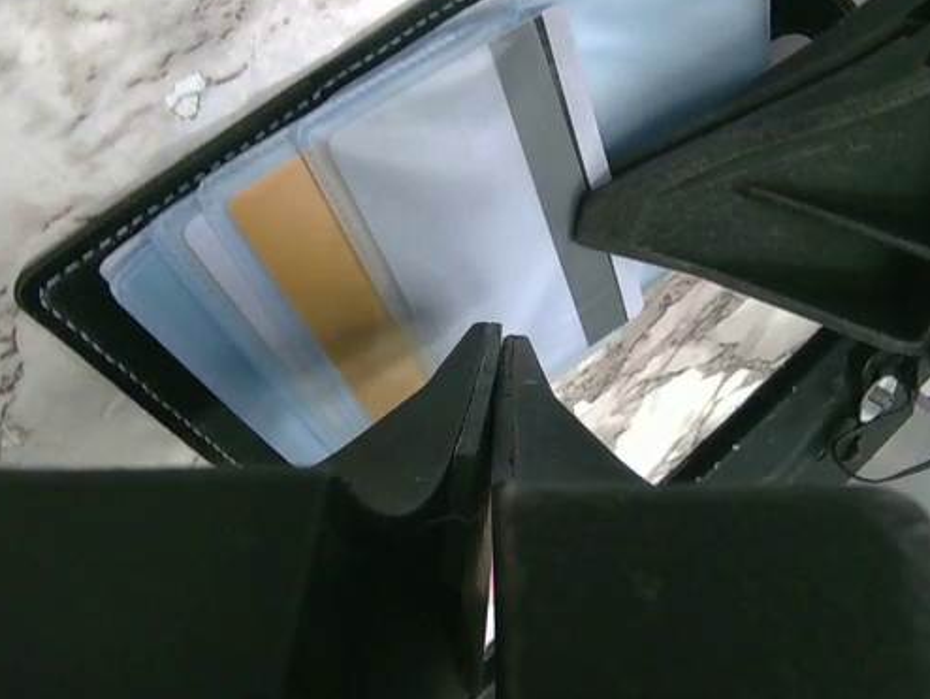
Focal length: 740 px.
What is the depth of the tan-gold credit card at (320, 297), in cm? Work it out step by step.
Real size ≈ 1.5 cm
Opposite edges: (297, 312), (364, 271)
Apparent size = √((364 - 297)² + (312 - 271)²) = 79 px
Distance = focal length · real size / apparent size = 740 · 1.5 / 79 = 14.1 cm
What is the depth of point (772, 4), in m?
0.191
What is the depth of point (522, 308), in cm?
17.1
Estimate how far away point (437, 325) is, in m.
0.159
